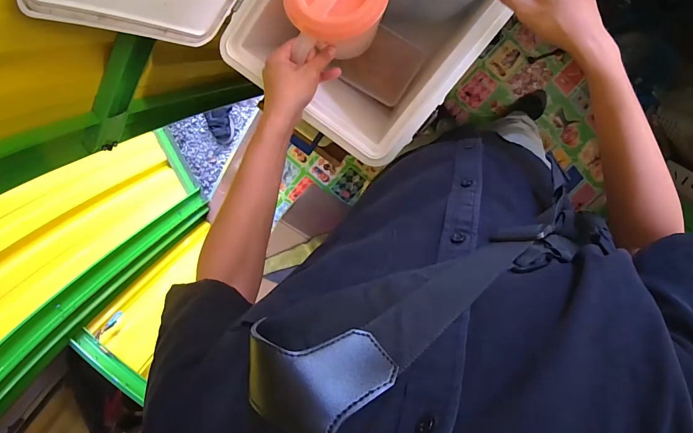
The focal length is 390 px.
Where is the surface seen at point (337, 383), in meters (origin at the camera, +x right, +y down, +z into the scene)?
(-0.006, 0.089, 0.190)

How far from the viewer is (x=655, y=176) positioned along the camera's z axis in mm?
278

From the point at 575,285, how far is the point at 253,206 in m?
0.352

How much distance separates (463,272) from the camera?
0.816 feet

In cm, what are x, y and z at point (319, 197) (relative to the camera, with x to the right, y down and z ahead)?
(-9.8, -6.7, 136.9)

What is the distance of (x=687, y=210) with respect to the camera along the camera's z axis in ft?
2.594

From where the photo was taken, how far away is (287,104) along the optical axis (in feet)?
1.469

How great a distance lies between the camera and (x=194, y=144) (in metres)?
1.657

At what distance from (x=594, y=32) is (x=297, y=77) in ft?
1.121

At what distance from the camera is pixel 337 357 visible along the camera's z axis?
200 mm

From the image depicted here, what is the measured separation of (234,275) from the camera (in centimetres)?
43.7

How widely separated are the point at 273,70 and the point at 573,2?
36.0 cm

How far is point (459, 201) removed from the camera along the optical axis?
12.72 inches

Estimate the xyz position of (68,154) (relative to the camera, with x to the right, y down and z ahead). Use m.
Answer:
(-0.500, -0.097, 0.547)

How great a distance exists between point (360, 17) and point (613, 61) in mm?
305

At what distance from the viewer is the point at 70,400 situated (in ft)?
6.082
